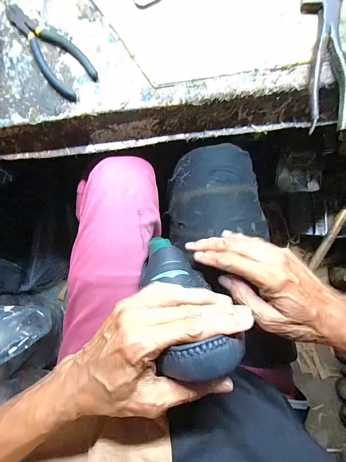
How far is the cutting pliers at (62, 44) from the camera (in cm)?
35.1
